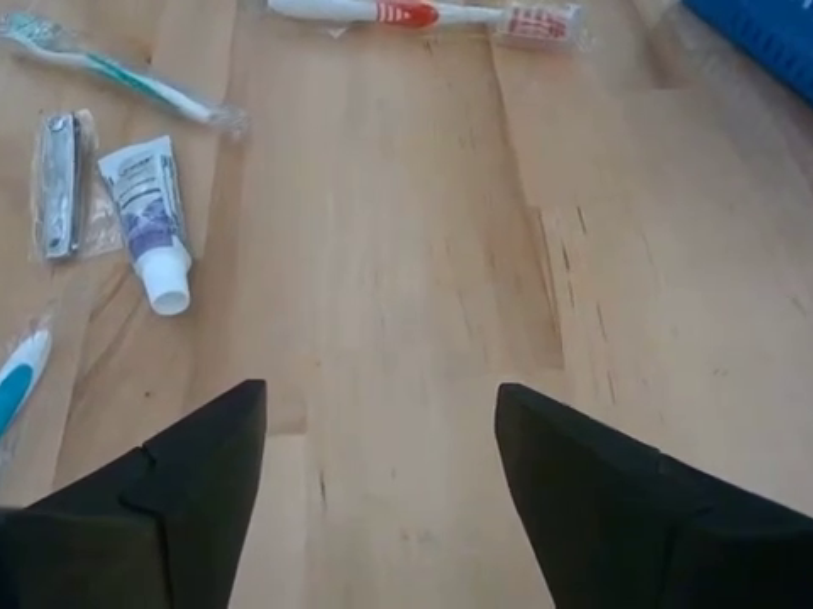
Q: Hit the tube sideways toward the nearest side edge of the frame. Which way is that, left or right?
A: Left.
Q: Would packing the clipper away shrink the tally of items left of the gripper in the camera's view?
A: Yes.
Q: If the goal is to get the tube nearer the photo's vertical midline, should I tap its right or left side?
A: Left.
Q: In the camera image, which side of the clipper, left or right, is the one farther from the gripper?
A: Left.
